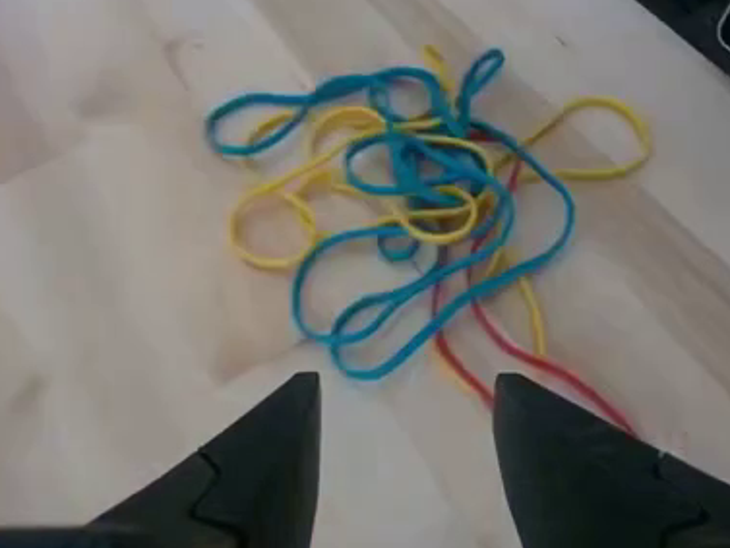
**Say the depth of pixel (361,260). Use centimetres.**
I'd estimate 22.0 centimetres.

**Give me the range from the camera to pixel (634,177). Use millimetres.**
That's 232 millimetres.

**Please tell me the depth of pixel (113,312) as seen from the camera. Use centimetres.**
Close to 21.4 centimetres.

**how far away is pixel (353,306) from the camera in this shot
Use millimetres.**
I'd estimate 210 millimetres.

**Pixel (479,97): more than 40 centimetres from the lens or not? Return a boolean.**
false

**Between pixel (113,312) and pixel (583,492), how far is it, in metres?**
Roughly 0.181 metres.

